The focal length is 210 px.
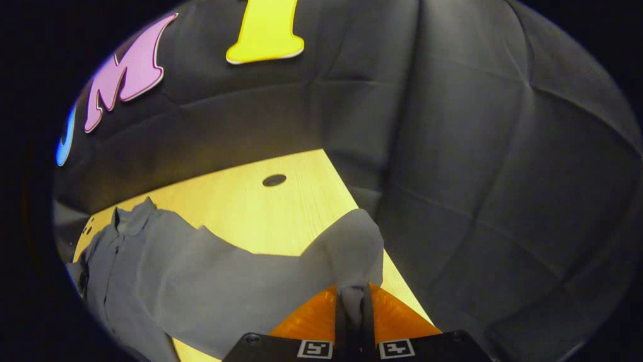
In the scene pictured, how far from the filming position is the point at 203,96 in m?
0.359

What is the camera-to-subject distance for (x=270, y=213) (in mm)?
328

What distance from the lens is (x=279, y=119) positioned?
0.461 metres

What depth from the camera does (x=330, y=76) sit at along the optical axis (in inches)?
16.09

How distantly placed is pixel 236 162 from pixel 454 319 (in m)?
0.791

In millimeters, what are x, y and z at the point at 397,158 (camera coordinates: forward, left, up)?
(474, -185, 67)

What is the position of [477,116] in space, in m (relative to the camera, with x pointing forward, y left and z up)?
(0.275, -0.281, 0.147)

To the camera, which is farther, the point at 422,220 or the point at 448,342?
the point at 422,220

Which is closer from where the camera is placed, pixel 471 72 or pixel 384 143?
pixel 471 72

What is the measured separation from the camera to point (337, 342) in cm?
6.0

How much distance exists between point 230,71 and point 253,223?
355mm

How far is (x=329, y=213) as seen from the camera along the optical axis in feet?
1.025

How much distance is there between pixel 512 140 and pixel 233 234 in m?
0.511

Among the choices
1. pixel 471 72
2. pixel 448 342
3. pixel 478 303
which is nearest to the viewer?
pixel 448 342

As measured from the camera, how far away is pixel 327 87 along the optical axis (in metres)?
0.428

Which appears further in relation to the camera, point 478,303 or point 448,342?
point 478,303

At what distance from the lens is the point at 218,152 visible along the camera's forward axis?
1.556ft

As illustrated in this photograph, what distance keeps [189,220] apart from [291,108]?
350 millimetres

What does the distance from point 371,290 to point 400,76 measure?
1.652 feet

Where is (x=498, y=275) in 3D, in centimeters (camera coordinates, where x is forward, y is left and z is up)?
(26.7, -38.3, -22.6)

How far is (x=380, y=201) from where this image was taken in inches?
22.23

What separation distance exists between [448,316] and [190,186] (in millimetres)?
823

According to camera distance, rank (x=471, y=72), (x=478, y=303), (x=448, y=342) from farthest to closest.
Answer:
(x=478, y=303), (x=471, y=72), (x=448, y=342)
